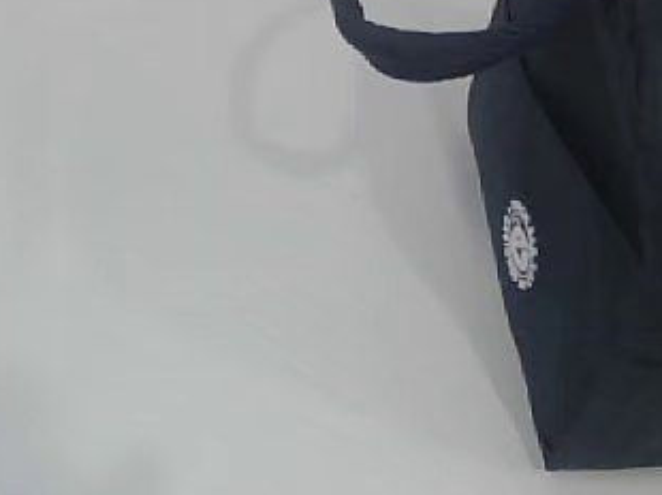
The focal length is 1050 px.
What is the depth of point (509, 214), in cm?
39.9
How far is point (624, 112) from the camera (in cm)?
29.4
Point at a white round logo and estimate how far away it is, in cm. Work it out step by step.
Position in the image: (519, 233)
Edges: (519, 201), (519, 289)
Size in the image = 289 − 201 = 88 px
Actual size ≈ 3.4 cm
Depth = focal length × actual size ÷ size in the image = 1050 × 3.4 ÷ 88 = 40.6 cm
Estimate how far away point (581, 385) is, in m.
0.359
